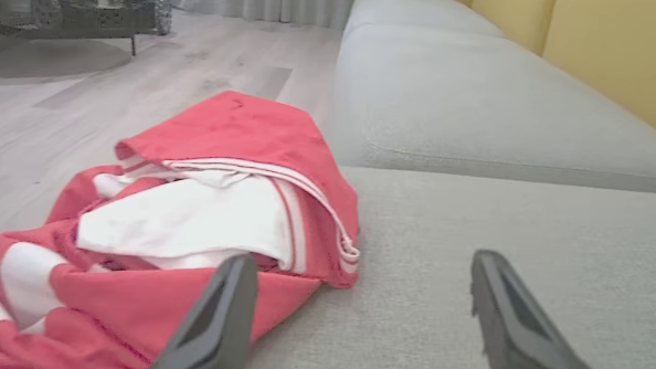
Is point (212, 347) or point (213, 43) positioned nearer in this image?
point (212, 347)

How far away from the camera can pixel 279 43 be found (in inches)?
122.60

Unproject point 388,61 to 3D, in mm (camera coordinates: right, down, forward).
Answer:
(125, -253, 1127)

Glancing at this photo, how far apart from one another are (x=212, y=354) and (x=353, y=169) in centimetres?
46.4

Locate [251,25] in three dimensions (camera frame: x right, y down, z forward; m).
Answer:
(-0.487, -1.013, 3.570)

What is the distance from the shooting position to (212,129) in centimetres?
40.4

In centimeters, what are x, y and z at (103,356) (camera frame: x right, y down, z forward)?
(-10.7, 8.2, 25.8)

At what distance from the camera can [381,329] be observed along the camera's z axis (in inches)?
12.25

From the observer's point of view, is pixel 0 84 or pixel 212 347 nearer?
pixel 212 347

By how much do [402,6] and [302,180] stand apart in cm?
197.0

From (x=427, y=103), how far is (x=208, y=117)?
0.504 m

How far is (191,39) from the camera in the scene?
3.037 metres

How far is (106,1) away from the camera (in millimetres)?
2859

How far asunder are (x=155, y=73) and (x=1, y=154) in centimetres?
94.7

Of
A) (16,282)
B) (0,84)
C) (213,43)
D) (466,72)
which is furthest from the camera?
(213,43)

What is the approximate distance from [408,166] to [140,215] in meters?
0.470

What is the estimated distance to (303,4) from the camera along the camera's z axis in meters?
3.856

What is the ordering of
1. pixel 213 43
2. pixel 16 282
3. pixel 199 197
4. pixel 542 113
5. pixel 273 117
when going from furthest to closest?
pixel 213 43
pixel 542 113
pixel 273 117
pixel 199 197
pixel 16 282

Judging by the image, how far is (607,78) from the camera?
1215 millimetres

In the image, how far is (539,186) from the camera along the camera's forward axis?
0.535 metres

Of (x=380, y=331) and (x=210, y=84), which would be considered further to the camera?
(x=210, y=84)

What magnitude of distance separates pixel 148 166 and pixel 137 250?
9.6 centimetres

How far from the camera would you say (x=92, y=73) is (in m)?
2.200
